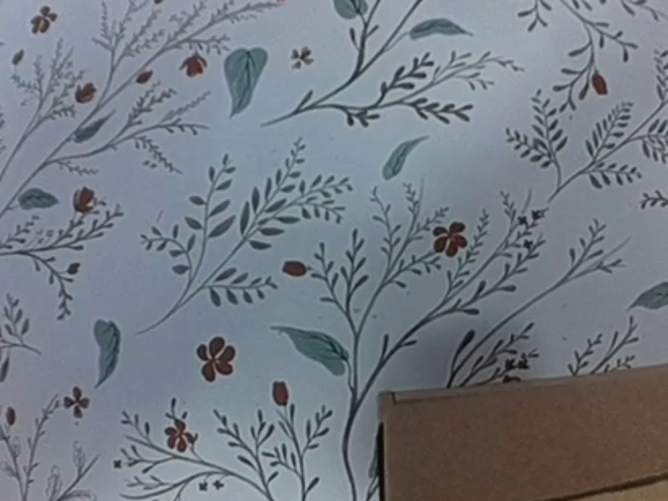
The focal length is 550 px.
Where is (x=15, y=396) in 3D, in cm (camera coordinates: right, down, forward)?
(-14.7, 6.4, 22.0)

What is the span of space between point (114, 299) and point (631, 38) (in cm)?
26.5

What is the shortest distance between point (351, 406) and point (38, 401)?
140mm

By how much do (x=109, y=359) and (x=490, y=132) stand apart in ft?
0.613

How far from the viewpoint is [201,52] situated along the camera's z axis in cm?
23.9

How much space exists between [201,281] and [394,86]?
0.115 m

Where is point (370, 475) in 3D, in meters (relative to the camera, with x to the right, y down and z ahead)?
(0.013, 0.088, 0.203)

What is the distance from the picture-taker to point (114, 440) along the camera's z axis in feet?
0.699

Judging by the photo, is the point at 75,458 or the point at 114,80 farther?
the point at 114,80

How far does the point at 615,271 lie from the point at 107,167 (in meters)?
0.224

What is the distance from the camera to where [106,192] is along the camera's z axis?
231 millimetres

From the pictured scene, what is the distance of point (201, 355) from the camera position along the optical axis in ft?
0.709

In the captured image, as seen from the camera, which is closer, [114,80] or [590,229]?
[590,229]

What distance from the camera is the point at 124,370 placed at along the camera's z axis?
0.218m

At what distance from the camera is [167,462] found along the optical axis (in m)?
0.210

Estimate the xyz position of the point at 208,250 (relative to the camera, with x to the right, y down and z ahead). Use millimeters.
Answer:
(-52, 0, 223)

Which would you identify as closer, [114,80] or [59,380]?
[59,380]

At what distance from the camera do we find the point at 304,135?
228mm

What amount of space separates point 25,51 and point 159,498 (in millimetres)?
229

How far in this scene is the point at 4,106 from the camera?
245mm

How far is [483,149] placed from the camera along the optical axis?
22.2 cm
